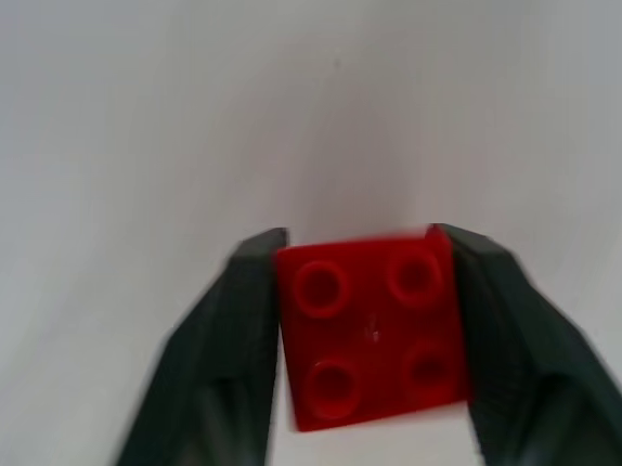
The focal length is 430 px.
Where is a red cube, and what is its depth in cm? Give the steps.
Location: (372, 331)
Opposite edges: (358, 240), (384, 416)
Apparent size = √((384 − 358)² + (416 − 240)²) = 178 px
True size ≈ 3.1 cm
Depth = focal length × true size / apparent size = 430 × 3.1 / 178 = 7.5 cm
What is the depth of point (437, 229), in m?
0.09
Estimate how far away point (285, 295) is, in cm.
7.7
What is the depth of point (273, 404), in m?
0.08
